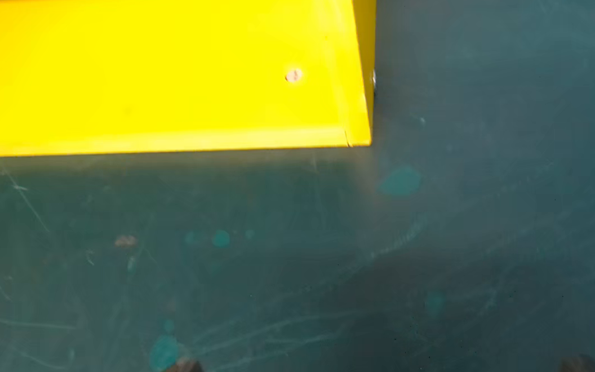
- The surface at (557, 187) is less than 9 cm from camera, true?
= No
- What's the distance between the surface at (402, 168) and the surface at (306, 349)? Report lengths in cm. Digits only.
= 8.9
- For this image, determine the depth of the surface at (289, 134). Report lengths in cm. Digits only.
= 20.0
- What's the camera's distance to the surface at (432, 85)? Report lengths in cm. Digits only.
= 20.2
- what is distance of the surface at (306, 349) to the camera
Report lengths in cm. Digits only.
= 15.6
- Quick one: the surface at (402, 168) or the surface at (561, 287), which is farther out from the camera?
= surface at (402, 168)
